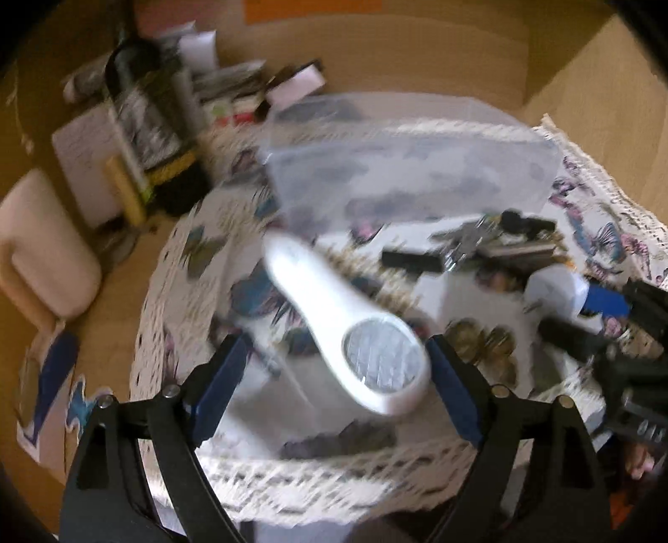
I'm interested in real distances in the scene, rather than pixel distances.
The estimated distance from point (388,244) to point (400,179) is 48mm.
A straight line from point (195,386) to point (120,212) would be 315mm long.
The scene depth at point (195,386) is 70mm.
